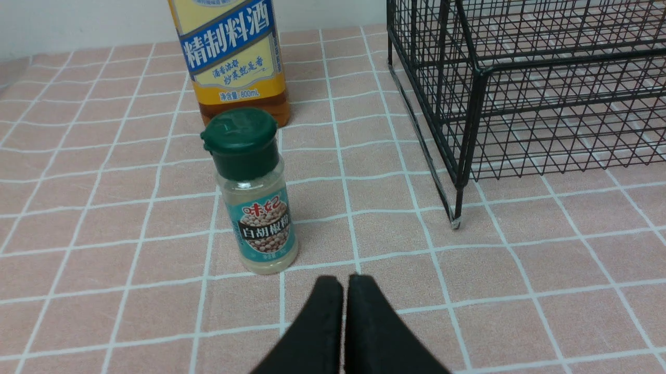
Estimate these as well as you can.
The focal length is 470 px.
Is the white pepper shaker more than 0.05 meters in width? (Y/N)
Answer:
N
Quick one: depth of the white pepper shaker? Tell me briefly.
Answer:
0.253 meters, roughly.
